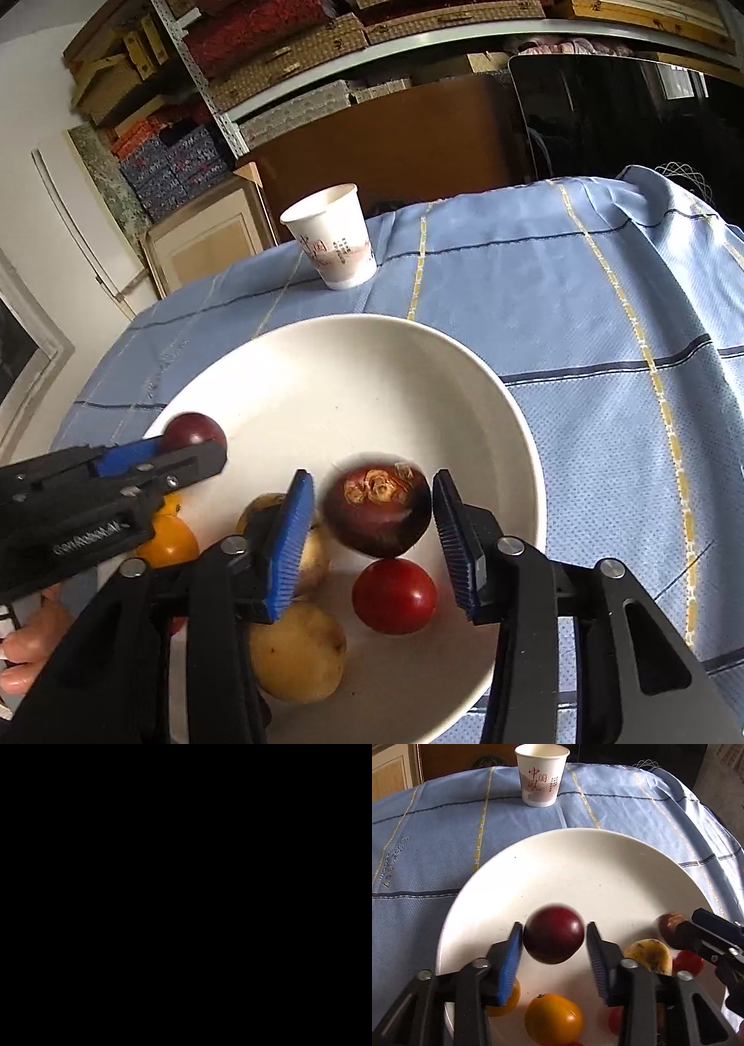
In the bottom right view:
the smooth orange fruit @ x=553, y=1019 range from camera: 95 mm.
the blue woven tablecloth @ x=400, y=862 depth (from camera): 184 mm.
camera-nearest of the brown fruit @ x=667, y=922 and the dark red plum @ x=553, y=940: The dark red plum.
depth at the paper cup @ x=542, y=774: 209 mm.
